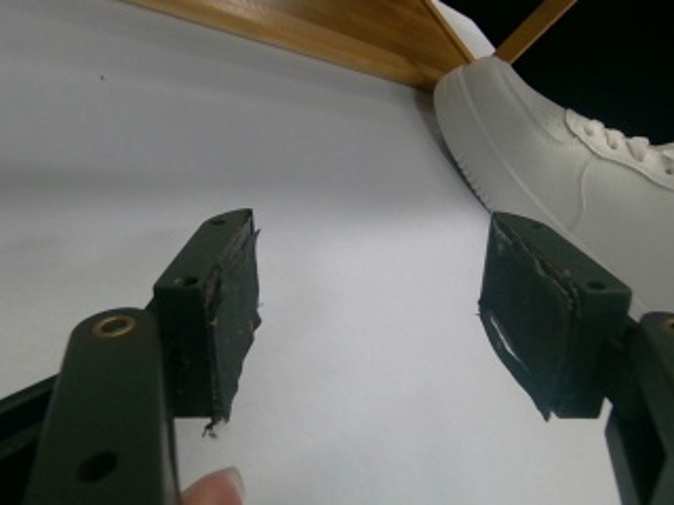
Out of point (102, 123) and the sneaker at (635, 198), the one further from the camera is the sneaker at (635, 198).
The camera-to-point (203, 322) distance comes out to 0.08 meters.
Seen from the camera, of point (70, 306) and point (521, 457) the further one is point (521, 457).
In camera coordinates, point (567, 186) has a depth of 0.27 meters.
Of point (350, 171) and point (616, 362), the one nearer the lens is point (616, 362).
